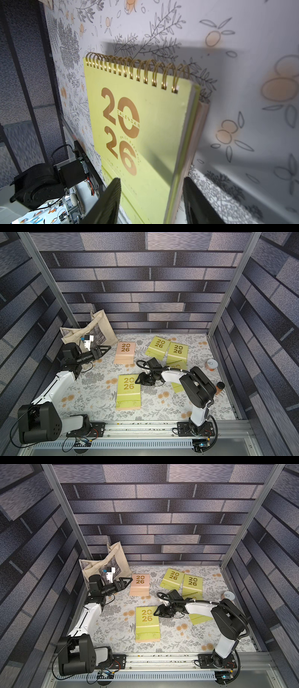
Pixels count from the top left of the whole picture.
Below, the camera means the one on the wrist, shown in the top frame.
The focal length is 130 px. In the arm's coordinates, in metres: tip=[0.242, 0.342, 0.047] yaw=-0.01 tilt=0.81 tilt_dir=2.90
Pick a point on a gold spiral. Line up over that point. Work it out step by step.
Gold spiral: at (138, 75)
Where the gripper would land: (158, 178)
Offset right in the image ~ -0.019 m
Offset up in the image ~ 0.073 m
Image right, in the arm's axes = (cos(yaw), sin(yaw)) = (cos(-0.01), sin(-0.01)) = (1.000, -0.010)
Image up, in the arm's axes = (-sin(yaw), cos(yaw)) = (0.010, 1.000)
Move = offset right * image right + offset up * image up = -0.019 * (1.000, -0.010) + 0.073 * (0.010, 1.000) = (-0.018, 0.073) m
New position = tip + move = (0.242, 0.342) + (-0.018, 0.073) = (0.224, 0.415) m
Length of the move = sqrt((-0.018)**2 + 0.073**2) = 0.075 m
Lined up before moving (within 0.02 m)? 0.075 >= 0.02, so no
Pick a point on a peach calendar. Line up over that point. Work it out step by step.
Peach calendar: at (196, 147)
Where the gripper would land: (158, 178)
Offset right in the image ~ 0.016 m
Offset up in the image ~ 0.022 m
Image right, in the arm's axes = (cos(yaw), sin(yaw)) = (cos(-0.01), sin(-0.01)) = (1.000, -0.010)
Image up, in the arm's axes = (-sin(yaw), cos(yaw)) = (0.010, 1.000)
Move = offset right * image right + offset up * image up = 0.016 * (1.000, -0.010) + 0.022 * (0.010, 1.000) = (0.016, 0.022) m
New position = tip + move = (0.242, 0.342) + (0.016, 0.022) = (0.258, 0.364) m
Length of the move = sqrt(0.016**2 + 0.022**2) = 0.027 m
Lined up before moving (within 0.02 m)? 0.027 >= 0.02, so no
